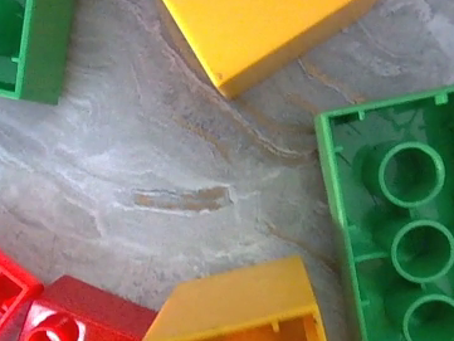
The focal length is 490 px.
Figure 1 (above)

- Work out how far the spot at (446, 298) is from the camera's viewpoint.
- 10.1 centimetres
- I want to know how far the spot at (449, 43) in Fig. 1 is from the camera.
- 11.7 centimetres
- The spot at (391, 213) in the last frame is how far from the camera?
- 11.6 centimetres
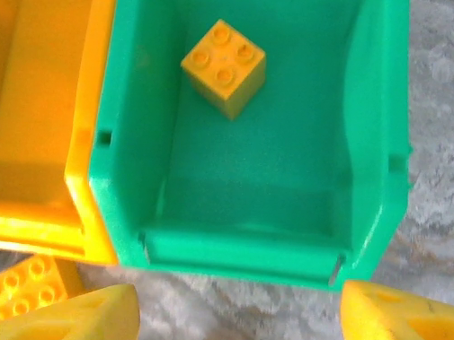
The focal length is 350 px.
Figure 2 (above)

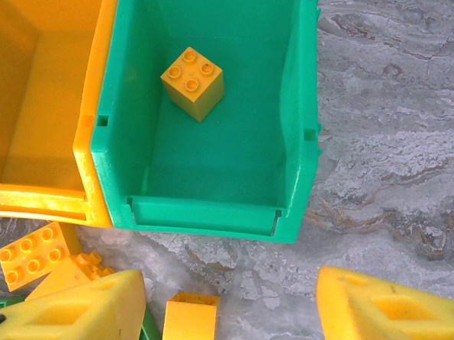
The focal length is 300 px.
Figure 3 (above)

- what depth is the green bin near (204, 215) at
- 19.0 centimetres
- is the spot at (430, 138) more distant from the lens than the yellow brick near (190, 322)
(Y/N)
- Y
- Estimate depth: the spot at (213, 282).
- 21.7 centimetres
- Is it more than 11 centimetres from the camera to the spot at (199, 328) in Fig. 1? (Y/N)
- N
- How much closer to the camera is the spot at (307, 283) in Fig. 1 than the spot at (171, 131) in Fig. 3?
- 14.2 centimetres
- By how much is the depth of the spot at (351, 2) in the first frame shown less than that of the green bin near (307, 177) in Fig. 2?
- 11.5 centimetres
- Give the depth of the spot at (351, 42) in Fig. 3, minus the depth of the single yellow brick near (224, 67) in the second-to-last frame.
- 7.7 centimetres
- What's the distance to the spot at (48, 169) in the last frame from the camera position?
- 23.8 centimetres
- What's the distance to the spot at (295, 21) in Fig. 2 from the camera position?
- 21.8 centimetres
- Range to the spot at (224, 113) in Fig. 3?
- 24.2 centimetres
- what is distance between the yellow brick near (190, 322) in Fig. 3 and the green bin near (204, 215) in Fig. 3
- 6.6 centimetres
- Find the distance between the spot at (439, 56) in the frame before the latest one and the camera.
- 20.7 centimetres
